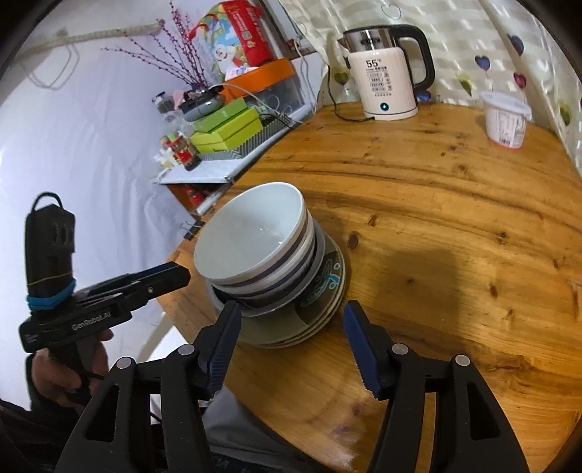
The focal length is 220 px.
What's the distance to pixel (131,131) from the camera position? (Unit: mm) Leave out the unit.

797

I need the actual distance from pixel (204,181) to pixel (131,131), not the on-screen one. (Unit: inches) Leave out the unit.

26.5

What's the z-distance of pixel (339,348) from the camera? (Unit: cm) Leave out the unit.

18.8

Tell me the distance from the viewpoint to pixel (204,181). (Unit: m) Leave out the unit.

0.628

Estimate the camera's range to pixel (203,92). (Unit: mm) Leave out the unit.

541

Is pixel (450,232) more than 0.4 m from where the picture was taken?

no

